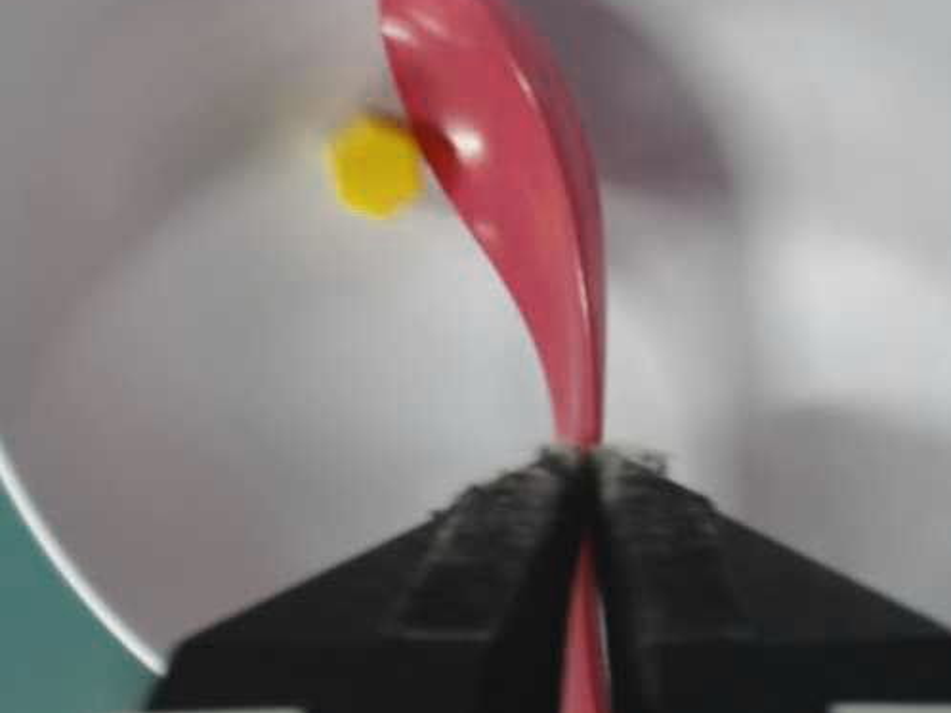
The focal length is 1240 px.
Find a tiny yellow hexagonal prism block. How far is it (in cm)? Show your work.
Position in the image: (375, 153)
Edges: (377, 117), (377, 216)
Apparent size = 216 - 117 = 99 px
Real size ≈ 1.6 cm
Distance from the camera = focal length * real size / apparent size = 1240 * 1.6 / 99 = 20.0 cm
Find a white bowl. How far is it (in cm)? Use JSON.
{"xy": [864, 150], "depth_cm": 18.4}
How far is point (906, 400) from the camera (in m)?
0.178
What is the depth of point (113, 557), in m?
0.171
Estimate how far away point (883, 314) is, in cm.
18.4
